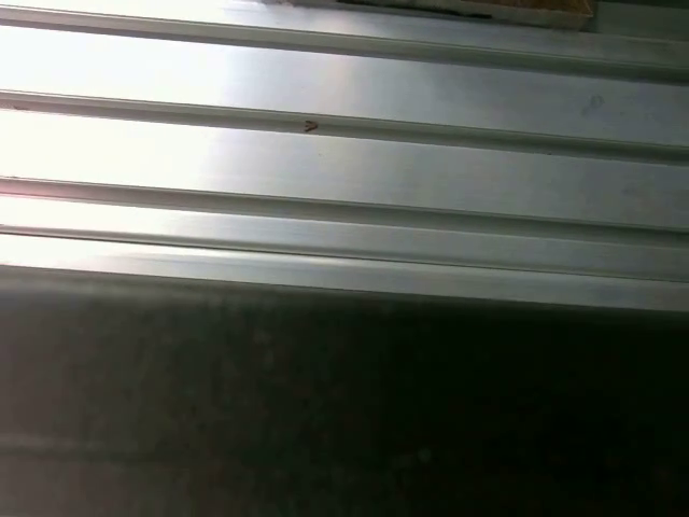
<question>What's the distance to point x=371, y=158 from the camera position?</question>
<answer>19.2 cm</answer>
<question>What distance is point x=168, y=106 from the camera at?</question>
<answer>19.2 cm</answer>
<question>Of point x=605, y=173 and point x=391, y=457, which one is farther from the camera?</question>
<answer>point x=605, y=173</answer>
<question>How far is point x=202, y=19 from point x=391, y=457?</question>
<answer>20.1 cm</answer>
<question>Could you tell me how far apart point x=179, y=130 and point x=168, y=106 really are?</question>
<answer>1.3 cm</answer>
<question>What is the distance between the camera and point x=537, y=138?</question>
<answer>19.8 cm</answer>
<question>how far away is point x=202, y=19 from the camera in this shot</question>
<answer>19.6 cm</answer>
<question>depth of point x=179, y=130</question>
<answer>19.1 cm</answer>
